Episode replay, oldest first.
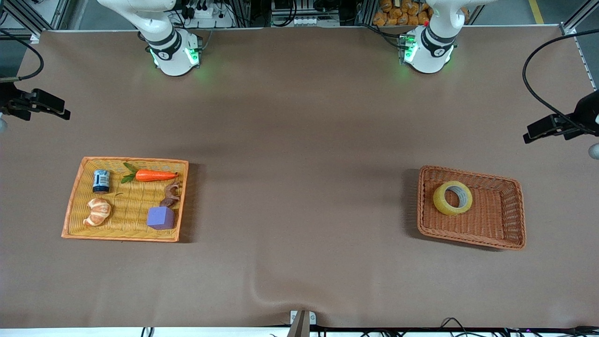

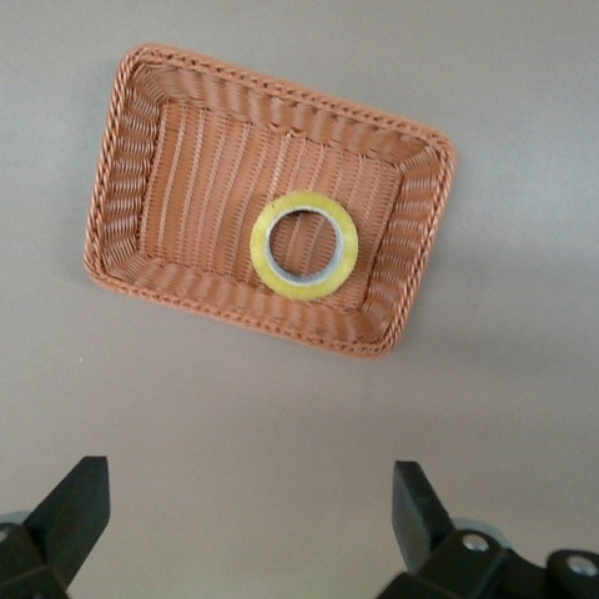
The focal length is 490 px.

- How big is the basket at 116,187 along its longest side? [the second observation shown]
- approx. 34.6 centimetres
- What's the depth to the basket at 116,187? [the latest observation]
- approx. 49.9 centimetres
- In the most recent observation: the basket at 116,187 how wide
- approx. 24.4 centimetres
